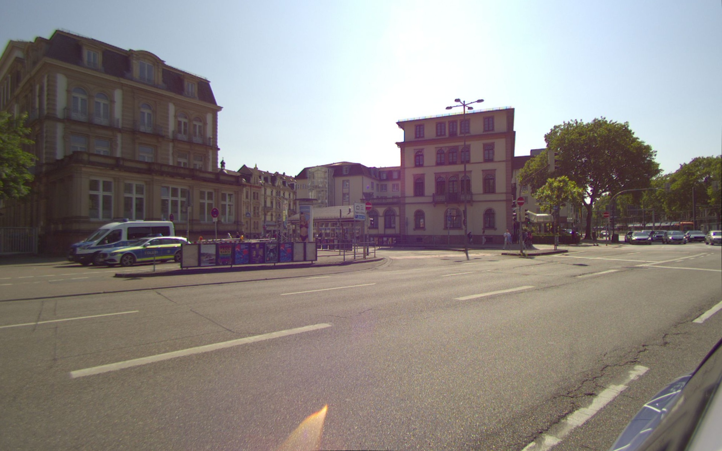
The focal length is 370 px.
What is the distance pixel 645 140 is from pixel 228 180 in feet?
191

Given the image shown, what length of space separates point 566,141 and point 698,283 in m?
57.9

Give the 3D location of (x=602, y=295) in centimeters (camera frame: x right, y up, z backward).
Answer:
(527, -154, -800)

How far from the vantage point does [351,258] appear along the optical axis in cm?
2085

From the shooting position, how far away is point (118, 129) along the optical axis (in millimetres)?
34133

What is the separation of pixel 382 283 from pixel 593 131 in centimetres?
6127

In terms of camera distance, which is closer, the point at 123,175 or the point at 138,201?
the point at 123,175

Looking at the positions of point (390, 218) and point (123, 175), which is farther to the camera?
point (390, 218)

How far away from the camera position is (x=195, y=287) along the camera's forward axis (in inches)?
409

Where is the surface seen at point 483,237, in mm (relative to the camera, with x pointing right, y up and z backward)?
(15472, -1933, -45587)

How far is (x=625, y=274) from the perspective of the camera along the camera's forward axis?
38.0 feet

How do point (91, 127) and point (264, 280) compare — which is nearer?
point (264, 280)

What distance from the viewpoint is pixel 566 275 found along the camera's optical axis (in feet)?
38.8

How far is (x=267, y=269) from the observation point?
1609 centimetres

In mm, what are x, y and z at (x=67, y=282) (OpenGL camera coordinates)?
(-9136, -1863, -11799)

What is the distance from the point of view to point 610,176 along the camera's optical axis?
5623 cm

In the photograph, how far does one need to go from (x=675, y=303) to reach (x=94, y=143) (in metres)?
40.3

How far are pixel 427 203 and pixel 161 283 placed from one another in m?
40.4

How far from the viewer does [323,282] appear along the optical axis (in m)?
11.2

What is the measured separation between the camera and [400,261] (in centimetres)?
2060

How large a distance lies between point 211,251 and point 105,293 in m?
5.67

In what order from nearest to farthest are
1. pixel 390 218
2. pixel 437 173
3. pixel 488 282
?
pixel 488 282
pixel 437 173
pixel 390 218

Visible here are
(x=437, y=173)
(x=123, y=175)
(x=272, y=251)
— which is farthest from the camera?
(x=437, y=173)
